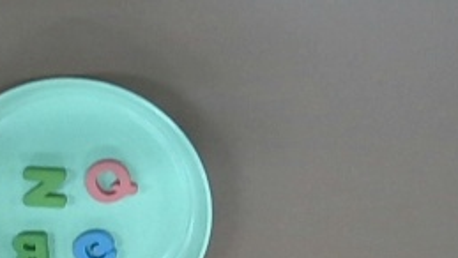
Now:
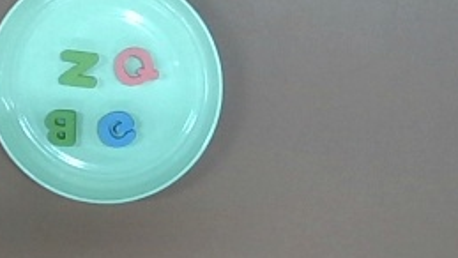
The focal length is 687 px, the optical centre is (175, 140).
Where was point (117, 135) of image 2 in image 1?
[96, 255]
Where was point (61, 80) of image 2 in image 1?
[25, 200]
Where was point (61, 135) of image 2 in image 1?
out of view
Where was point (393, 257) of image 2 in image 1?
out of view
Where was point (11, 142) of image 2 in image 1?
out of view
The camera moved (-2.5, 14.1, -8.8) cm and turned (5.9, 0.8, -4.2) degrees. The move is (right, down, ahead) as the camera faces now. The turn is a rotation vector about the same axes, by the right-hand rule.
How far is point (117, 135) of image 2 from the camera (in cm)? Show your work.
Match in image 1: (96, 255)
Lens distortion: small
Corrected for the turn = (96, 255) rotated by (-5.9, -0.8, 4.2) degrees = (73, 323)
Shift in y = 323 - 135 = 188 px
Pixels from centre = 323 - 140 = 183 px
Depth = (focal length × move down - pixels from centre × move ahead) / shift = (687 × 14.1 - 183 × (-8.8)) / 188 = (9686.7 - (-1610.4)) / 188 = 11297.1 / 188 = 60.1 cm
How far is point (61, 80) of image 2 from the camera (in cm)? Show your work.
Match in image 1: (25, 200)
Lens distortion: small
Corrected for the turn = (25, 200) rotated by (-5.9, -0.8, 4.2) degrees = (6, 261)
Shift in y = 261 - 80 = 181 px
Pixels from centre = 261 - 140 = 121 px
Depth = (focal length × move down - pixels from centre × move ahead) / shift = (687 × 14.1 - 121 × (-8.8)) / 181 = (9686.7 - (-1064.8)) / 181 = 10751.5 / 181 = 59.4 cm
